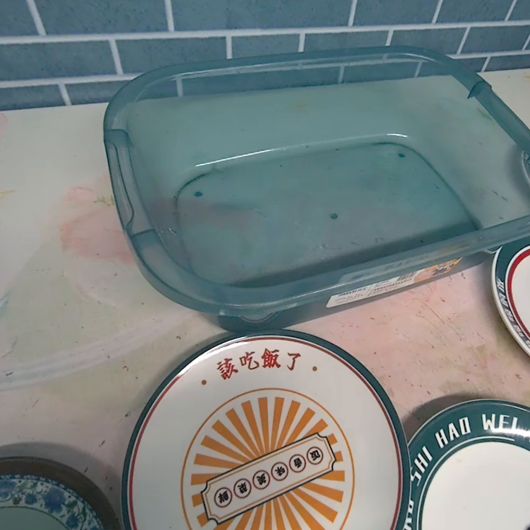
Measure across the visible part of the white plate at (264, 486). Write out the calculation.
True span: about 18.0 cm
Edge pixels: (122, 485), (408, 485)
Span in the image = 408 - 122 = 286 px
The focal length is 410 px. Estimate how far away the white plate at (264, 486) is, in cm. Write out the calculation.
Depth = focal length * true span / span in the image = 410 * 18.0 / 286 = 25.8 cm
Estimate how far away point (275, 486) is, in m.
0.271
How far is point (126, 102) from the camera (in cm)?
31.8
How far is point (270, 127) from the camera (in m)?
0.442
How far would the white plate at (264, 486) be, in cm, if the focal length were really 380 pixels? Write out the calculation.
Depth = focal length * true span / span in the image = 380 * 18.0 / 286 = 23.9 cm
